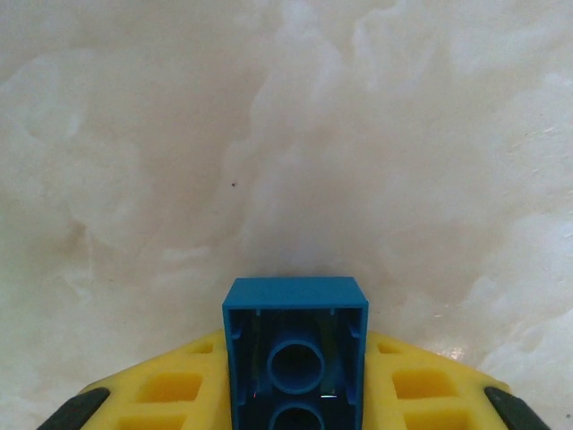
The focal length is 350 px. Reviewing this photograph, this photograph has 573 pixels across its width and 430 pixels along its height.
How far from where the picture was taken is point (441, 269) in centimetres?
9.8

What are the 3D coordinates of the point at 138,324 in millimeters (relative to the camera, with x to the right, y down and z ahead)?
(-44, 31, 103)

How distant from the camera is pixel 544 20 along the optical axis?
0.088 meters

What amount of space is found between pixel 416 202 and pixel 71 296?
102mm

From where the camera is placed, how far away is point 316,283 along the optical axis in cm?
9.0

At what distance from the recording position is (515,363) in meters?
0.101

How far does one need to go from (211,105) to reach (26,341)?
0.294 feet

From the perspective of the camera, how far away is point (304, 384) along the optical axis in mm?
78

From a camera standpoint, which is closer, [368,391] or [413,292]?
[368,391]

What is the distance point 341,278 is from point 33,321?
0.092 metres

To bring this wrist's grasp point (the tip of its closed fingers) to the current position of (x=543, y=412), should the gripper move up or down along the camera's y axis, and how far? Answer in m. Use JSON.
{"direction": "down", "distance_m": 0.022}

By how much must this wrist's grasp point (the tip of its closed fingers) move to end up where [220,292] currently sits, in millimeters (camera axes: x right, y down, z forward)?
(-19, -14, 7)

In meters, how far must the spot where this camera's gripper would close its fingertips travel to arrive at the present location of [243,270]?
0.025

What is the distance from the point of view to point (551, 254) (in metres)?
0.096

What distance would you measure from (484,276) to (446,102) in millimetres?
49

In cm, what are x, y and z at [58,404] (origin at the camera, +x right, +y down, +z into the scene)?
(-7.0, 5.7, 10.7)

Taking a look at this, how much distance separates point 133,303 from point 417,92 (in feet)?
0.321

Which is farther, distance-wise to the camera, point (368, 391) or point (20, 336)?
point (20, 336)

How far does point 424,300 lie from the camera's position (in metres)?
0.099

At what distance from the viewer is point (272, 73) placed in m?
0.092

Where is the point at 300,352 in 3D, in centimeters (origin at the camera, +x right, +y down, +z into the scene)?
(0.3, 3.3, 8.6)

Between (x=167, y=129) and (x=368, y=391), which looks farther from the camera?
(x=167, y=129)

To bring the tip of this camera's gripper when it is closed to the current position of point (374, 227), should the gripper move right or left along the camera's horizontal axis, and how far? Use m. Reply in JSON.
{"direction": "right", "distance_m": 0.024}

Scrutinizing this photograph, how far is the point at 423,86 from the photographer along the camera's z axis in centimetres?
9.1

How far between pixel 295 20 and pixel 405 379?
0.088 m
